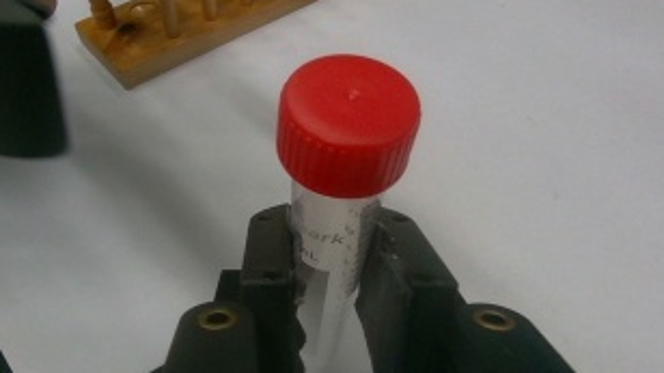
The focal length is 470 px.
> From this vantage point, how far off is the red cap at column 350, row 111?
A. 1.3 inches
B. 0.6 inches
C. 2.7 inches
C
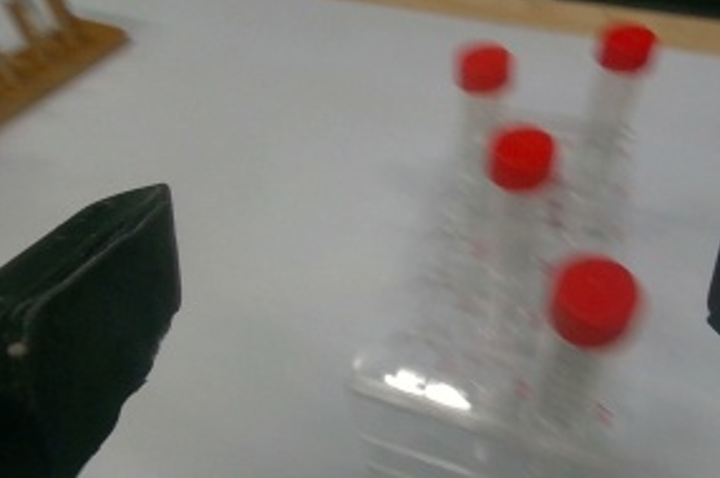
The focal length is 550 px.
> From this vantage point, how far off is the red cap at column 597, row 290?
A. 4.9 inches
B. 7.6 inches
A
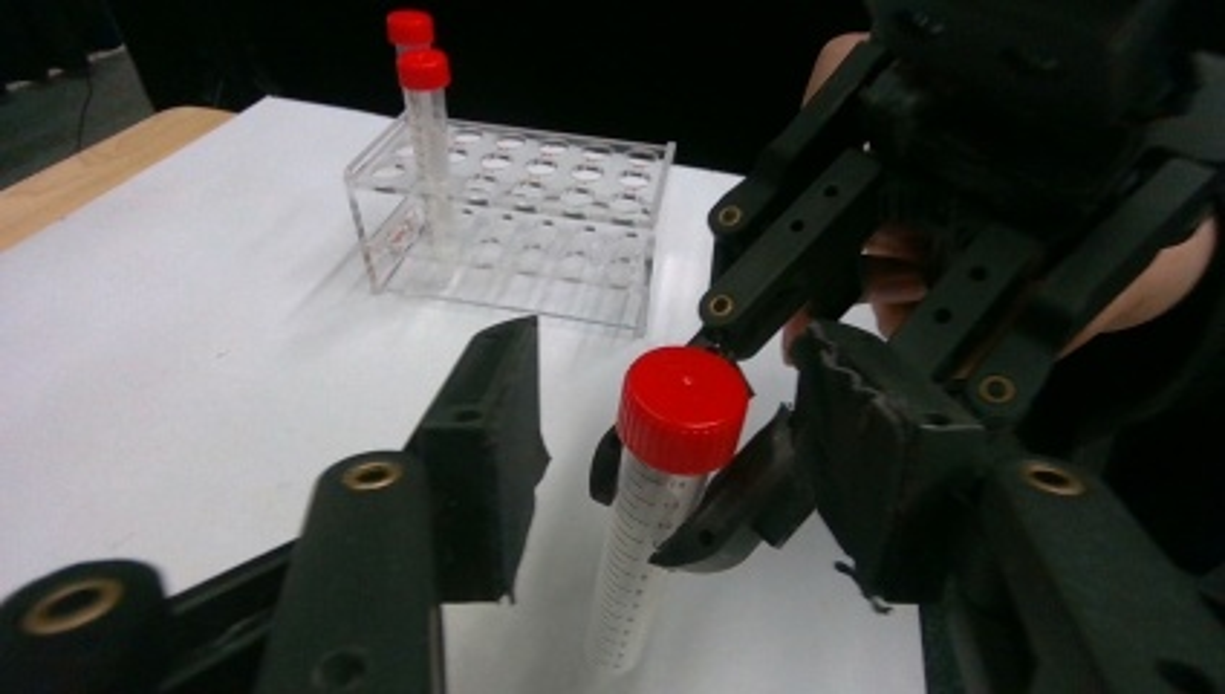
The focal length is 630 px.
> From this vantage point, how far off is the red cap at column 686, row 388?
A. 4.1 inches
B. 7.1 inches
A
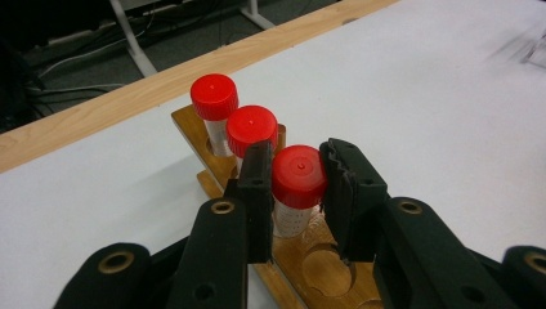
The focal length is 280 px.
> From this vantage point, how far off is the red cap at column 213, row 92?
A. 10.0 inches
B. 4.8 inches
B
